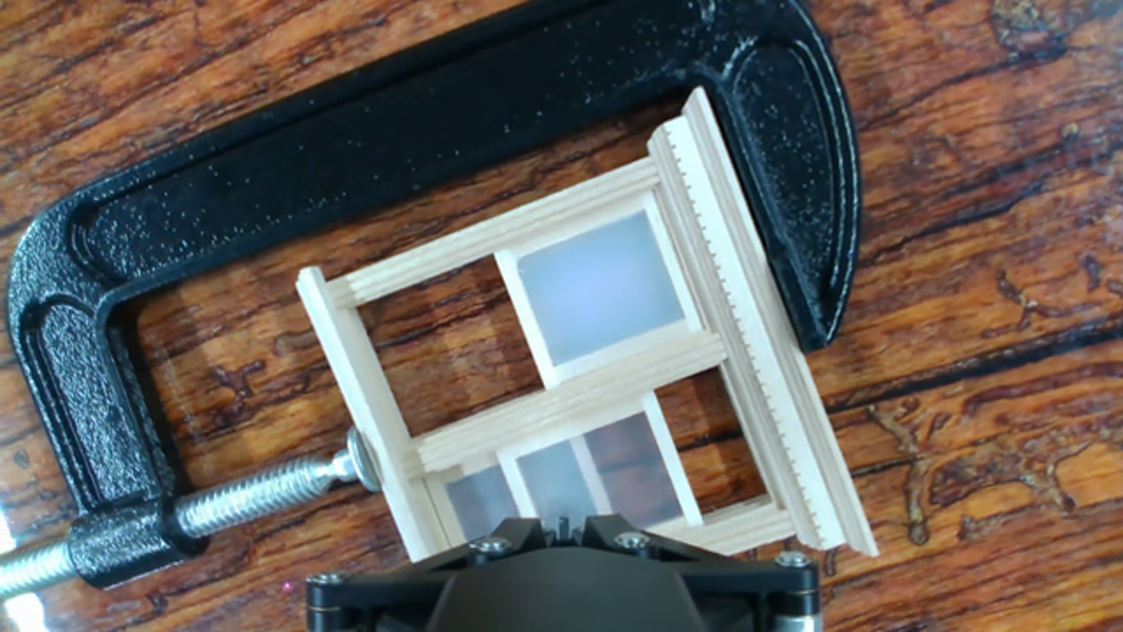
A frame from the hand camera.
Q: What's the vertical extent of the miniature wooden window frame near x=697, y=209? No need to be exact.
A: Approx. 1 in.
